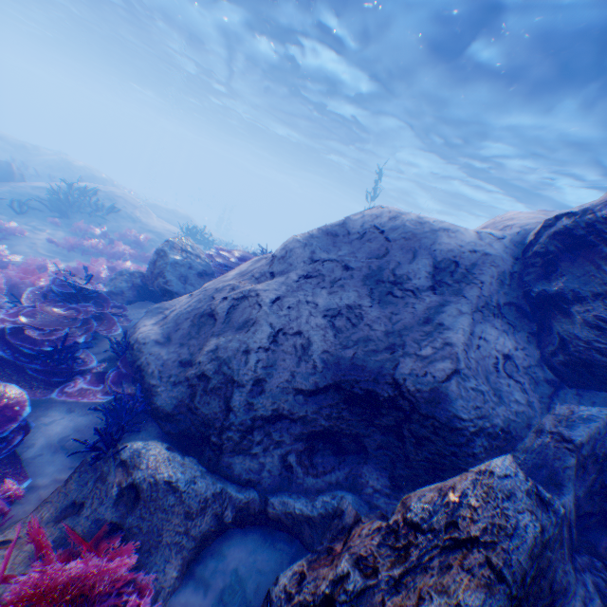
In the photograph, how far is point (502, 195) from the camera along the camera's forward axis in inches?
829

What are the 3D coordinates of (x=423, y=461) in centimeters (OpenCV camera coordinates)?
(143, 188, 361)

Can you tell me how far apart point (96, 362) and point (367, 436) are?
453 cm

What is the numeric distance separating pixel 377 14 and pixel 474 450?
1327cm

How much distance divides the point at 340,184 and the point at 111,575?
44683mm

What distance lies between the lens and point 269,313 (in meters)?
4.28

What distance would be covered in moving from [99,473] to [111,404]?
143 cm

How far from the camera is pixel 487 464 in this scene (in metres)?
2.39

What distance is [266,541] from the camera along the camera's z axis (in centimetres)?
344

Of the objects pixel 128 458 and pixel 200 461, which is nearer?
pixel 128 458

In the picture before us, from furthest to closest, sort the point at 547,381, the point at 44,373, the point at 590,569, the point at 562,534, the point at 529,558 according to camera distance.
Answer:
the point at 44,373 → the point at 547,381 → the point at 590,569 → the point at 562,534 → the point at 529,558

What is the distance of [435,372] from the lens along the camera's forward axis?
11.5ft

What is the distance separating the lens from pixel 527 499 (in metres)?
2.18

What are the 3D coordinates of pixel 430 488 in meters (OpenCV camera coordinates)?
(1.06, 1.55, 2.53)

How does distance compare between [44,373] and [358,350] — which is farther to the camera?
[44,373]

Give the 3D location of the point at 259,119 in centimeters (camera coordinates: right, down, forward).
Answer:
(-413, -1720, 2844)

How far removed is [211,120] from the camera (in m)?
37.8

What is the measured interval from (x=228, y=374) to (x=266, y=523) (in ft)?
5.92

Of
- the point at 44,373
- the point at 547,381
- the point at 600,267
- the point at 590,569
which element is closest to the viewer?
the point at 590,569

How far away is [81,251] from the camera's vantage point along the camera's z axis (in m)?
11.2

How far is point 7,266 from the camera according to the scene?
28.3 ft

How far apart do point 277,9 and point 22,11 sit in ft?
105

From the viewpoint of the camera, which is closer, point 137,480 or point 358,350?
point 137,480
